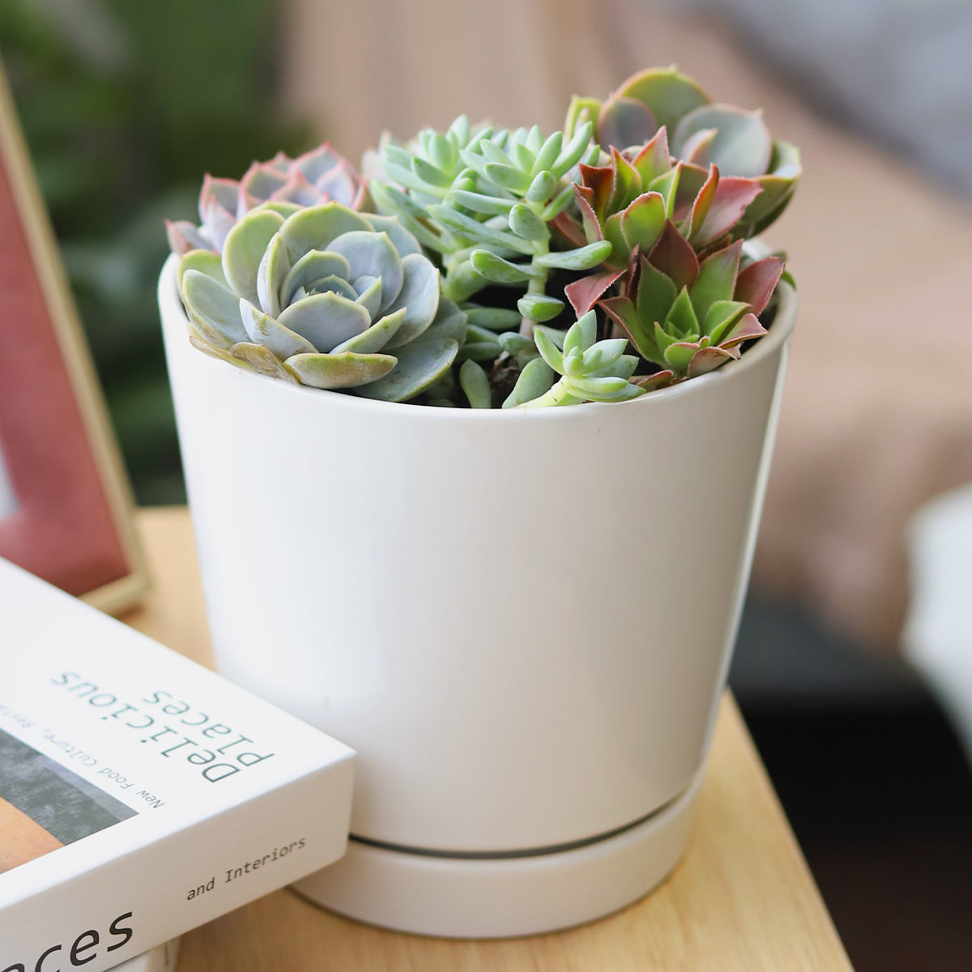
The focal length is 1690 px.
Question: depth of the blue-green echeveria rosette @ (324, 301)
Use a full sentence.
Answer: The camera depth at the blue-green echeveria rosette @ (324, 301) is 15.8 inches.

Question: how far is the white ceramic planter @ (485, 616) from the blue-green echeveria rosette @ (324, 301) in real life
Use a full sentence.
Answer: The distance of the blue-green echeveria rosette @ (324, 301) from the white ceramic planter @ (485, 616) is about 3.4 inches.

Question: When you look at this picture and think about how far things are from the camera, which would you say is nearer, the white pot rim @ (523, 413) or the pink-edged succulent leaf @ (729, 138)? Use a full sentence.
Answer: The white pot rim @ (523, 413) and the pink-edged succulent leaf @ (729, 138) differ in depth, and the closer of them is the white pot rim.

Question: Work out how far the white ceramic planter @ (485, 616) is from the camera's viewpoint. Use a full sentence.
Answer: The camera is separated from the white ceramic planter @ (485, 616) by 16.4 inches.

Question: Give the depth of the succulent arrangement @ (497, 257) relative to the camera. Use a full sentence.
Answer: Along the camera's viewing axis, the succulent arrangement @ (497, 257) is 16.7 inches out.

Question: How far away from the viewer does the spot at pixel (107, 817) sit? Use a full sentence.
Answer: The estimated depth of the spot at pixel (107, 817) from the camera is 16.2 inches.

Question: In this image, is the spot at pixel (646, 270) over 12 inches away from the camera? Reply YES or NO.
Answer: YES

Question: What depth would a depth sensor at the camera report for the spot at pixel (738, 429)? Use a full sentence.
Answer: The camera sees the spot at pixel (738, 429) at a depth of 16.6 inches.

